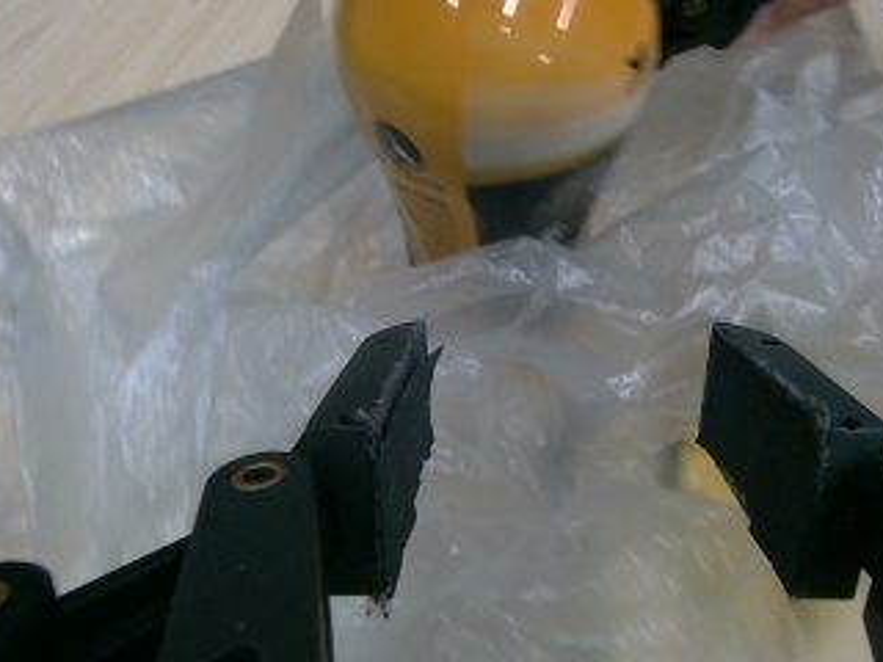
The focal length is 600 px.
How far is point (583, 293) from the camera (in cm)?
21.1
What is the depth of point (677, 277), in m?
0.217
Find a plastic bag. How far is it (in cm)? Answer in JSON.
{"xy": [169, 255], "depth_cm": 22.5}
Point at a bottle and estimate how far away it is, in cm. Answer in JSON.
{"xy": [498, 86], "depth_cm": 9.4}
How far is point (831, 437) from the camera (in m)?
0.071
